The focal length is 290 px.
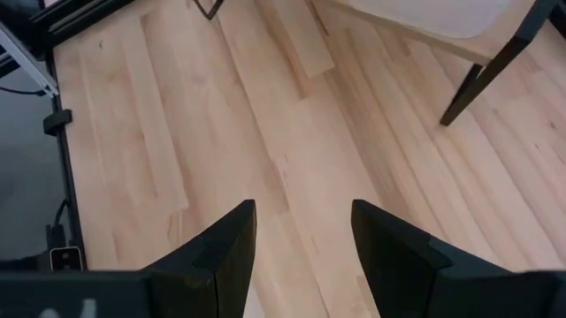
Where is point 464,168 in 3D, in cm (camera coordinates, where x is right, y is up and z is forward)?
(22.1, -0.8, 33.9)

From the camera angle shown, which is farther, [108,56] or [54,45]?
[54,45]

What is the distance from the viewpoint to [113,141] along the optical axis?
1.569ft

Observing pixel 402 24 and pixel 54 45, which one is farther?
pixel 54 45

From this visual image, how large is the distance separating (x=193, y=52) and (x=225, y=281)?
479 millimetres

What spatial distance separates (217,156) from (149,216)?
14.1 cm

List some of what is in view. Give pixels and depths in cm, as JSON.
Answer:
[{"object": "wooden tabletop", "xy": [177, 132], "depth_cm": 45.0}]

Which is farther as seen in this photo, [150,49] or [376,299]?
[150,49]

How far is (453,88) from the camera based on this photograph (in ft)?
1.182

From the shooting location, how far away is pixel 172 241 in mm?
415

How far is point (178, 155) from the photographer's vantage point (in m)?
0.442

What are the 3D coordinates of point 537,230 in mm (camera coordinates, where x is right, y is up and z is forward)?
(281, -76, 309)

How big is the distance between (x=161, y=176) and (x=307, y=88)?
258 millimetres

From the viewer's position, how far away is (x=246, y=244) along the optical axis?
0.082 metres

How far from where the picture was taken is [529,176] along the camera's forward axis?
1.052 ft

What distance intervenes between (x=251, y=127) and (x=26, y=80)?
49.8cm

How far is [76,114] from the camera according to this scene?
512mm

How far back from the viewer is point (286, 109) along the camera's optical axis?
41.2 centimetres
